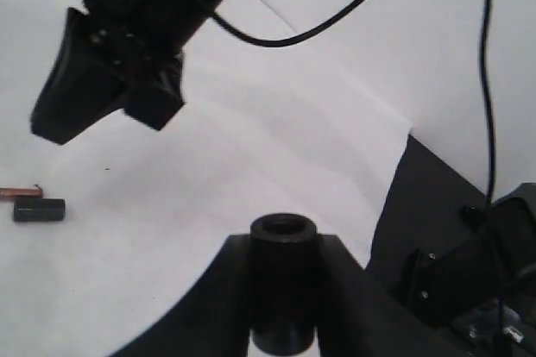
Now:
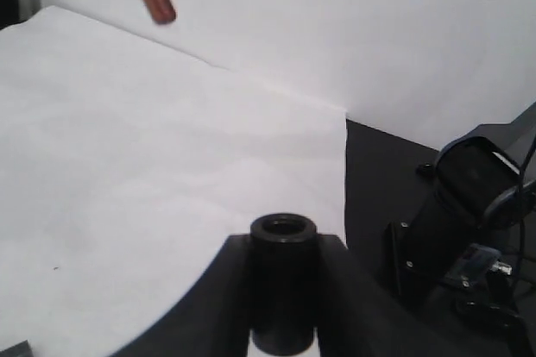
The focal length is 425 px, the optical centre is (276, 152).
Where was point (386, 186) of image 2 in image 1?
[425, 213]
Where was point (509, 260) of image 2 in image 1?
[524, 330]
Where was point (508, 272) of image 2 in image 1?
[518, 340]
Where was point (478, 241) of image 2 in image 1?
[501, 298]
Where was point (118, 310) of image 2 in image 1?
[147, 231]
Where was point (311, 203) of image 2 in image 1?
[348, 201]
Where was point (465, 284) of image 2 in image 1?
[472, 334]
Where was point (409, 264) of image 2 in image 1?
[424, 294]
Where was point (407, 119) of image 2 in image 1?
[469, 156]
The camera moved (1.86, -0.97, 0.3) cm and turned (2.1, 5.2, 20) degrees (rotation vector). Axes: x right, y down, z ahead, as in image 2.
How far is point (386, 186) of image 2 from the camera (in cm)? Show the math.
Same point in image 1: (425, 213)
Lens distortion: small
With the camera's turn undone = (425, 213) rotated by (-2.1, -5.2, -20) degrees = (398, 180)
Disparity in x = 398 - 386 = 12 px
Pixels from centre = 398 - 276 = 122 px
Depth = (focal length * move right - pixels from centre * move ahead) / disparity = (425 * 1.86 - 122 * 0.3) / 12 = (790.5 - 36.6) / 12 = 753.9 / 12 = 62.8 cm
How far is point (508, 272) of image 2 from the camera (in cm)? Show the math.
Same point in image 1: (518, 340)
Lens distortion: small
With the camera's turn undone = (518, 340) rotated by (-2.1, -5.2, -20) degrees = (522, 264)
Disparity in x = 522 - 508 = 14 px
Pixels from centre = 522 - 276 = 246 px
Depth = (focal length * move right - pixels from centre * move ahead) / disparity = (425 * 1.86 - 246 * 0.3) / 14 = (790.5 - 73.8) / 14 = 716.7 / 14 = 51.2 cm
